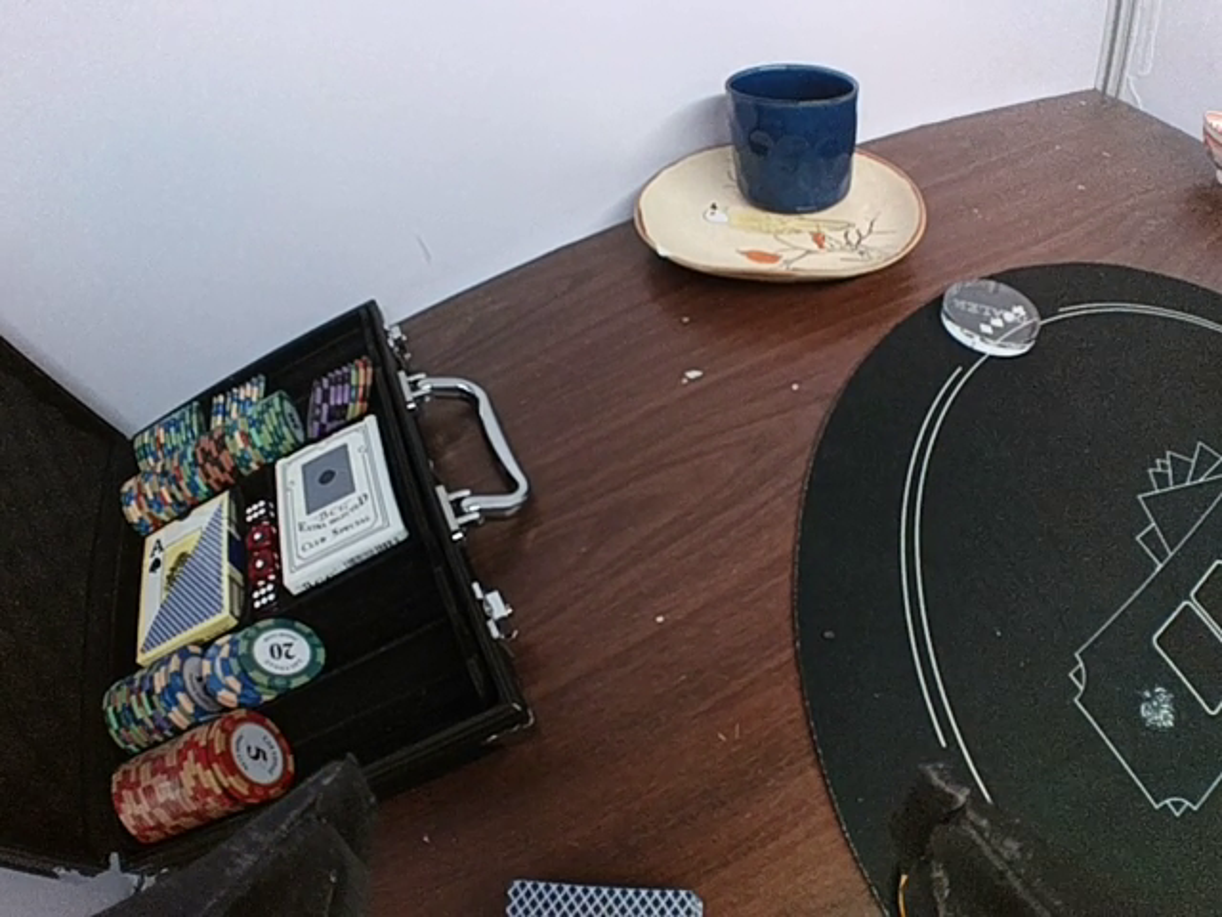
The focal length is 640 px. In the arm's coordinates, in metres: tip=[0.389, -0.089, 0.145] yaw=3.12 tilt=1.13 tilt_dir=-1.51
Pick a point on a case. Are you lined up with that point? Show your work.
Case: at (417, 688)
Where the gripper would land if lowered straight down: (698, 874)
Error right in the picture ≈ -0.113 m
Error up in the picture ≈ 0.072 m
Picture right, in the arm's axes = (cos(yaw), sin(yaw)) = (cos(3.12), sin(3.12)) = (-1.000, 0.022)
Picture up, in the arm's axes = (-sin(yaw), cos(yaw)) = (-0.022, -1.000)
Move = error right × picture right + error up × picture up = -0.113 × (-1.000, 0.022) + 0.072 × (-0.022, -1.000) = (0.111, -0.074) m
Target = tip + move = (0.389, -0.089) + (0.111, -0.074) = (0.500, -0.163) m
Length of the move = √(0.111² + (-0.074)²) = 0.133 m
Lined up (within 0.02 m)? 0.133 ≥ 0.02, so no
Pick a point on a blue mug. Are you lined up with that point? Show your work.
Blue mug: at (791, 109)
Where the gripper would land if lowered straight down: (698, 874)
Error right in the picture ≈ 0.090 m
Error up in the picture ≈ 0.373 m
Picture right, in the arm's axes = (cos(yaw), sin(yaw)) = (cos(3.12), sin(3.12)) = (-1.000, 0.022)
Picture up, in the arm's axes = (-sin(yaw), cos(yaw)) = (-0.022, -1.000)
Move = error right × picture right + error up × picture up = 0.090 × (-1.000, 0.022) + 0.373 × (-0.022, -1.000) = (-0.098, -0.371) m
Target = tip + move = (0.389, -0.089) + (-0.098, -0.371) = (0.291, -0.460) m
Length of the move = √((-0.098)² + (-0.371)²) = 0.384 m
Lined up (within 0.02 m)? 0.384 ≥ 0.02, so no
